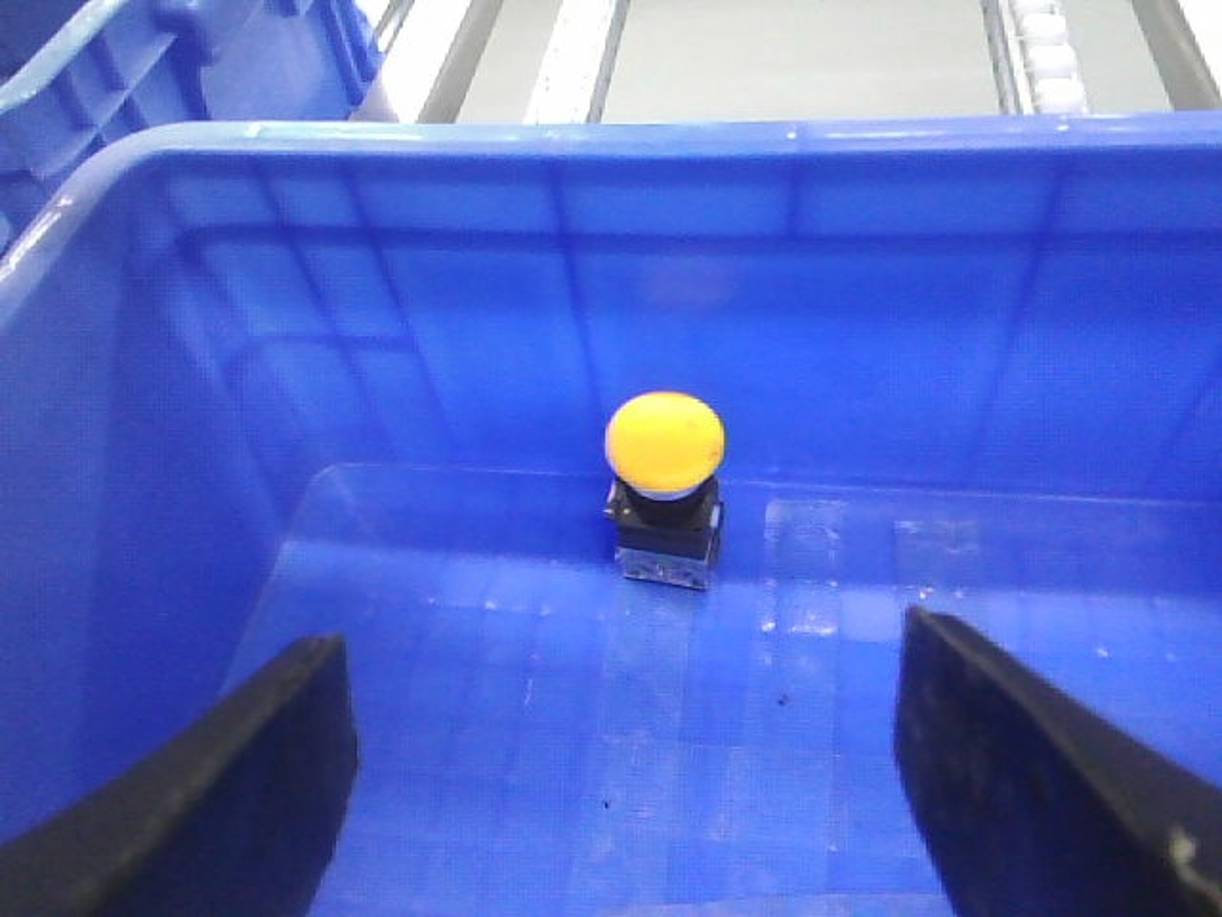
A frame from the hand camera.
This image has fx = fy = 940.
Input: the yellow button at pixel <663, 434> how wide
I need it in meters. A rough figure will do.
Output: 0.04 meters.
